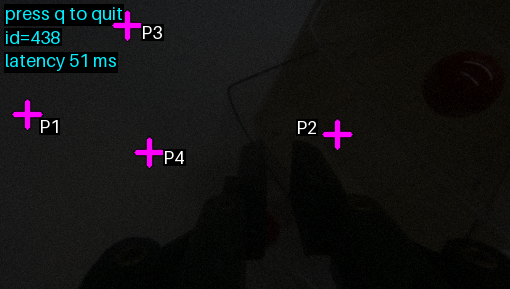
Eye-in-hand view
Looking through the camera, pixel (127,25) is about 0.23 metres away.
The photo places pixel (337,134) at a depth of 0.22 metres.
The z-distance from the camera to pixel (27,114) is 0.17 metres.
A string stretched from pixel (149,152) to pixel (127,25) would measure 0.13 metres.
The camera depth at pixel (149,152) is 0.18 metres.
